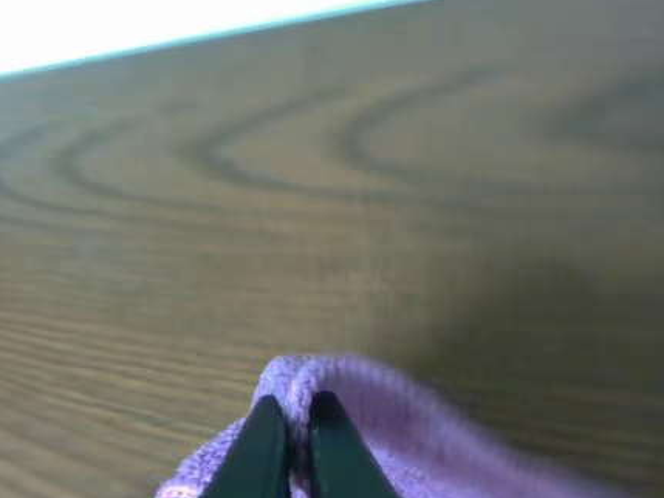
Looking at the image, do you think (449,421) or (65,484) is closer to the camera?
(449,421)

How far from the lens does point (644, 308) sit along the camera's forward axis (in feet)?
0.616

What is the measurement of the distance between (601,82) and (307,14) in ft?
0.587

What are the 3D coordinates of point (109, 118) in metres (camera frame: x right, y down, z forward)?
(-0.153, -0.090, 0.331)

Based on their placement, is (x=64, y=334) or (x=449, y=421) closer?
(x=449, y=421)

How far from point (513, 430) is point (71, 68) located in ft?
1.272

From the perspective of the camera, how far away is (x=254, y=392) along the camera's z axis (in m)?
0.216

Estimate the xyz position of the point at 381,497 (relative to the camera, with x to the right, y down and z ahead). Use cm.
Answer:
(0.6, 3.0, 6.2)

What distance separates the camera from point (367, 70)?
27.8cm

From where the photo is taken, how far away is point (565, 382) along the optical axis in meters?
0.184

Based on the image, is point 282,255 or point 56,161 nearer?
point 282,255

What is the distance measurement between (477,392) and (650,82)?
153mm

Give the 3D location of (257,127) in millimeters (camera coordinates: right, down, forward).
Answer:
(-43, -69, 284)

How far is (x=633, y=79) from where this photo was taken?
228 millimetres

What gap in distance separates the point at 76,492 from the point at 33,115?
0.921 ft

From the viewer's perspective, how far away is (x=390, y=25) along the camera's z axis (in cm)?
28.8

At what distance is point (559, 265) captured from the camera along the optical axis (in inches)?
7.98

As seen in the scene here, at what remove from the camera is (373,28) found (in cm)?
29.1

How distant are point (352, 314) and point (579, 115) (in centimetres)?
13.3

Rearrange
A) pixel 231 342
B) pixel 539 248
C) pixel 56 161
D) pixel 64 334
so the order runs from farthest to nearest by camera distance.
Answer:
pixel 56 161, pixel 64 334, pixel 231 342, pixel 539 248

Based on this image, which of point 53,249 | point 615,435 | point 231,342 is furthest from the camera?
point 53,249

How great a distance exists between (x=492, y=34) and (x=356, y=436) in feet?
0.799

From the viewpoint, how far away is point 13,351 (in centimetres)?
26.5
